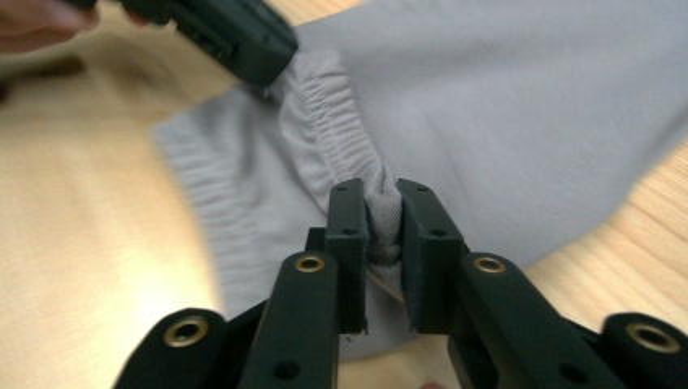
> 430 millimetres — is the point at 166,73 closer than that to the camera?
Yes.
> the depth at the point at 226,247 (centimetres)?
That's 12.0 centimetres.
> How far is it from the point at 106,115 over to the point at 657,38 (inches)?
It comes to 11.2 inches.
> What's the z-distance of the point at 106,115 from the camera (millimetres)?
About 177 millimetres from the camera.
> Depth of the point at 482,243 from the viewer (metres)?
I'd estimate 0.117 metres.
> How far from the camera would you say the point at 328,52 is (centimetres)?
Approximately 15.6 centimetres.
